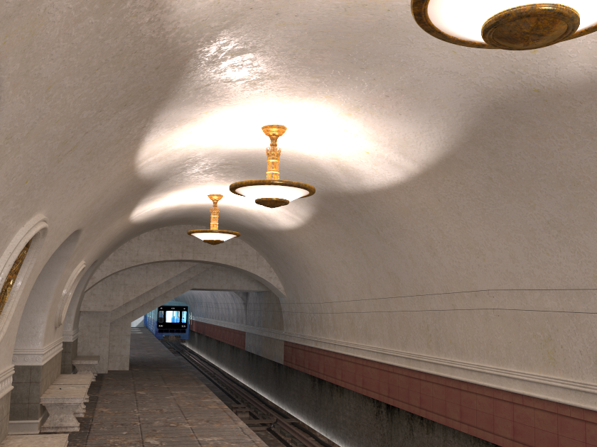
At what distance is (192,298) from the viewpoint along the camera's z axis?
39.2 metres

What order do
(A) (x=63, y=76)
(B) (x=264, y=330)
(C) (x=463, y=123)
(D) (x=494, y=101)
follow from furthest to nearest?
(B) (x=264, y=330)
(C) (x=463, y=123)
(D) (x=494, y=101)
(A) (x=63, y=76)

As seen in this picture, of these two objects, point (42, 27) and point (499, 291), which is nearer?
point (42, 27)

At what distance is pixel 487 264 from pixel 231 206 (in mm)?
6830

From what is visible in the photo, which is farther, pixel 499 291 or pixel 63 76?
pixel 499 291

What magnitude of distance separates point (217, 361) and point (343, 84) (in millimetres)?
25721

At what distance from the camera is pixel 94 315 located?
17217 mm

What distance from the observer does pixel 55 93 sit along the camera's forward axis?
3448 mm

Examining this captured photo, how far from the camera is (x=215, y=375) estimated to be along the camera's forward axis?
83.5 feet

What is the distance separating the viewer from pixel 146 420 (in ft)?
33.8

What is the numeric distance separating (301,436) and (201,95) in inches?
382

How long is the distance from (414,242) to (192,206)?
5.90 m

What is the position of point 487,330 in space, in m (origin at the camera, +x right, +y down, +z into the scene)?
(2.37, 1.35, 7.90)

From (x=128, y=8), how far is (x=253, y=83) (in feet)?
8.62

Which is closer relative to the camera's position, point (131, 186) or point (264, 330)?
point (131, 186)

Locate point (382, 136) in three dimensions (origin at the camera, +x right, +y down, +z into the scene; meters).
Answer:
(0.94, -0.97, 7.05)

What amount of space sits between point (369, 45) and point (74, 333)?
13.0m

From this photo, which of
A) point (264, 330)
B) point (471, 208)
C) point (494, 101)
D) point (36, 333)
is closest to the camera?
point (494, 101)

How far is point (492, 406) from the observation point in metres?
7.78

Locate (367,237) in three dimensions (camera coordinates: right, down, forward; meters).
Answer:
(1.11, 0.23, 10.24)

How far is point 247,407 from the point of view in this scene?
59.9 ft

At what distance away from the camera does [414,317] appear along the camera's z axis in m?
9.82

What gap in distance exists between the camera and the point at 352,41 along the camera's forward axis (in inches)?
198
